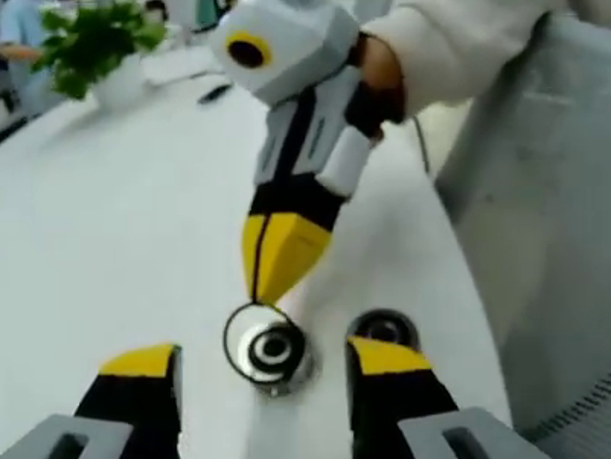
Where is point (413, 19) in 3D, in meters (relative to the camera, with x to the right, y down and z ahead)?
(0.083, -0.145, 0.187)

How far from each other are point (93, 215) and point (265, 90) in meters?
0.262

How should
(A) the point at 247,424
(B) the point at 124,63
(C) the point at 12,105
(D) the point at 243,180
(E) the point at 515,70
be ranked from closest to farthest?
(A) the point at 247,424, (E) the point at 515,70, (D) the point at 243,180, (B) the point at 124,63, (C) the point at 12,105

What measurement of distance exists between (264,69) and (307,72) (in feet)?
0.083

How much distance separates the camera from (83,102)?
875 mm

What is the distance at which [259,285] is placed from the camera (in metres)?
0.161

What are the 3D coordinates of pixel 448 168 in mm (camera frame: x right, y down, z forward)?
(147, -57, 304)

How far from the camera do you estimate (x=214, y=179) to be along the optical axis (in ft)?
1.150

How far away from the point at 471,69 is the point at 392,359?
216 mm

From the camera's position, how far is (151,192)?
13.43 inches

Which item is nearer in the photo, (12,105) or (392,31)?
(392,31)

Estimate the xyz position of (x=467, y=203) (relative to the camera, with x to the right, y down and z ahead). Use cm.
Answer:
(15.6, -2.1, 28.5)

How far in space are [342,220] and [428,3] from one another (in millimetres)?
191

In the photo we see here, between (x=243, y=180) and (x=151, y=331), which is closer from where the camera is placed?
(x=151, y=331)

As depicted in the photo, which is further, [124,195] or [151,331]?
[124,195]

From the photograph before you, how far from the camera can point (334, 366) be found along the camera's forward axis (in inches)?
7.03

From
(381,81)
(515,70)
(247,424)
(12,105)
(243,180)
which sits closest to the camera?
(247,424)

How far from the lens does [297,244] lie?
158mm

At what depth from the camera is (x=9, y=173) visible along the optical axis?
0.476 meters

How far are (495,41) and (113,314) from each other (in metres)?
0.362

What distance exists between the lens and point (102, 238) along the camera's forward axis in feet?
0.927

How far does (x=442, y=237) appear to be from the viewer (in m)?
0.251
